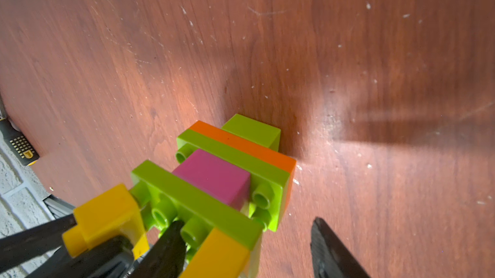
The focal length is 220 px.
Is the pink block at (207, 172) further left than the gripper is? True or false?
true
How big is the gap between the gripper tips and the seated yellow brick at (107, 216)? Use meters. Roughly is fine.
0.06 meters in a straight line.
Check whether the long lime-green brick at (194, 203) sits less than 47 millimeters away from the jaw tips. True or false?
true
